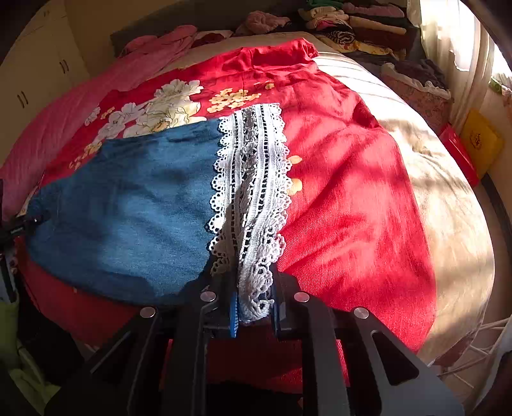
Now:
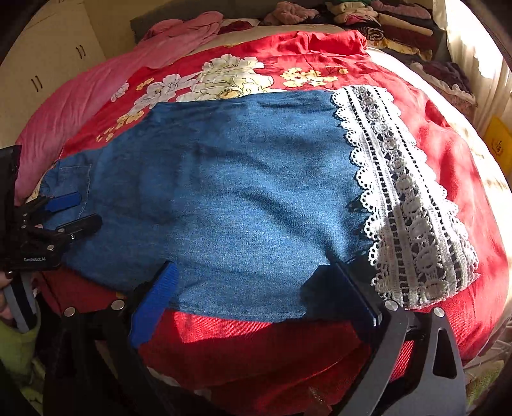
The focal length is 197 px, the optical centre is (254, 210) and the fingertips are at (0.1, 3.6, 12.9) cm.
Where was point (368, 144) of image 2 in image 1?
[231, 168]
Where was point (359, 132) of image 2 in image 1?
[228, 157]
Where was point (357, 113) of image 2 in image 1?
[238, 136]
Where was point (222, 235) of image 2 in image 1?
[120, 247]
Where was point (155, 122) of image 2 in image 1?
[103, 157]
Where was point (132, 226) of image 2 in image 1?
[79, 240]
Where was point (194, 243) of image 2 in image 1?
[106, 252]
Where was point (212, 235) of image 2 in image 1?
[115, 247]
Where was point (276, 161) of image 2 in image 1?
[160, 191]
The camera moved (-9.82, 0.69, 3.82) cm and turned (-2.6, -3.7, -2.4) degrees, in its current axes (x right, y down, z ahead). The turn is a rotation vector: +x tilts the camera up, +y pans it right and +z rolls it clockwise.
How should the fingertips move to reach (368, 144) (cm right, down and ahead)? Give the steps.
Match in image 1: (231, 168)
Lens distortion: too large to triangulate
Estimated depth: about 13.2 cm
Right of the camera: about 9.1 cm
Down from the camera: about -5.3 cm
From the fingertips = (right, down, depth) - fingertips = (9.1, -5.3, 13.2) - (0.1, 3.6, 12.9) = (9.0, -8.9, 0.3) cm
Between the fingers? no
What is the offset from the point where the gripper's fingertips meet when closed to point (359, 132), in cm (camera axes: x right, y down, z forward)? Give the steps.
Match in image 1: (228, 157)
Lens distortion: too large to triangulate
Estimated depth: about 13.9 cm
Right of the camera: about 8.9 cm
Down from the camera: about -6.5 cm
From the fingertips = (right, down, depth) - fingertips = (8.9, -6.5, 13.9) - (0.1, 3.6, 12.9) = (8.8, -10.1, 1.0) cm
Between the fingers? no
